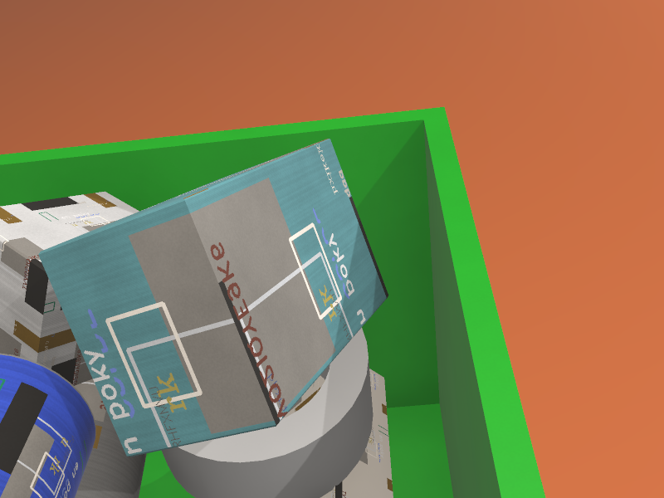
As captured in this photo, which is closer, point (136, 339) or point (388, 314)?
point (136, 339)

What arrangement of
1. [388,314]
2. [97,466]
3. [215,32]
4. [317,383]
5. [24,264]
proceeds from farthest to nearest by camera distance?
[215,32] → [388,314] → [317,383] → [97,466] → [24,264]

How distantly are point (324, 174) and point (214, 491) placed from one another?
6.17 inches

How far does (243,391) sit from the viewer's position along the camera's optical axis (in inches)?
10.54

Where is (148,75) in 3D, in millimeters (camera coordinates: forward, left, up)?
(1085, 250, 237)

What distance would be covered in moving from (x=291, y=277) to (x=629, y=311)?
382 mm

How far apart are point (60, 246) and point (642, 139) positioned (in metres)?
0.670

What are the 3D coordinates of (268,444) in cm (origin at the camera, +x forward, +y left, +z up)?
(35.3, 2.8, -8.7)

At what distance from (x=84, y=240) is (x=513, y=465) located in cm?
15.9

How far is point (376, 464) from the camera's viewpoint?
0.421m

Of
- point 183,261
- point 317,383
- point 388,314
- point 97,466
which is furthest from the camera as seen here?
point 388,314

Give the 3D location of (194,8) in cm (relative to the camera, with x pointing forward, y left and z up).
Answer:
(129.1, 22.3, 39.1)

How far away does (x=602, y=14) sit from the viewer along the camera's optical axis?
1070 millimetres

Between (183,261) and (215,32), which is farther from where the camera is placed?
(215,32)

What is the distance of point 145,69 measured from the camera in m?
1.106

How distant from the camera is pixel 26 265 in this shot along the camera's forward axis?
34.5cm

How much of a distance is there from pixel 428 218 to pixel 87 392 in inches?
8.13

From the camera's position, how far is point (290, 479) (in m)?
0.363

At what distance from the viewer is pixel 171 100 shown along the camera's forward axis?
1.012 meters

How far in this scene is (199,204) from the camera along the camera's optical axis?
10.32 inches

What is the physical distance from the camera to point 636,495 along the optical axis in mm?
472

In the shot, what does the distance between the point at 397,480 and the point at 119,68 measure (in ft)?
2.671

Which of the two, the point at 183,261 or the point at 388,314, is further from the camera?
the point at 388,314
